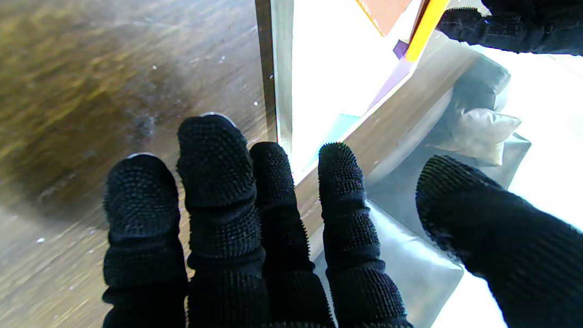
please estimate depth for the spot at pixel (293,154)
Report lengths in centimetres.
17.6 centimetres
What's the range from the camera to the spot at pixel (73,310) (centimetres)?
11.7 centimetres
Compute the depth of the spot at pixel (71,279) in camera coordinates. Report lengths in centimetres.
10.6 centimetres
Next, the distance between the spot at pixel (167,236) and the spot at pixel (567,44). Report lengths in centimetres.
23.9 centimetres
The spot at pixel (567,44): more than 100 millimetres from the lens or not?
yes
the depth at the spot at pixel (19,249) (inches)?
3.2 inches
